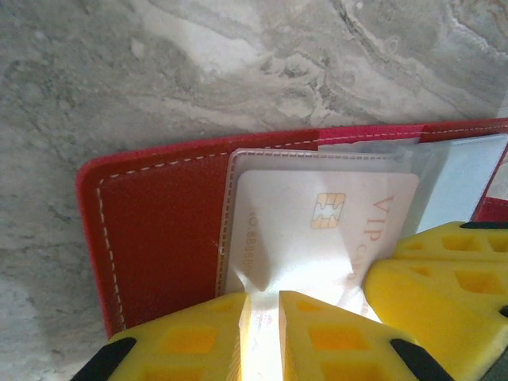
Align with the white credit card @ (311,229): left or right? right
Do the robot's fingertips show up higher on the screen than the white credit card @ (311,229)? no
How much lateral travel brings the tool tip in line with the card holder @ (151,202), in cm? left: 2.5 cm
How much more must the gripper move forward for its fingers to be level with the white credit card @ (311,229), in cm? 0.6 cm
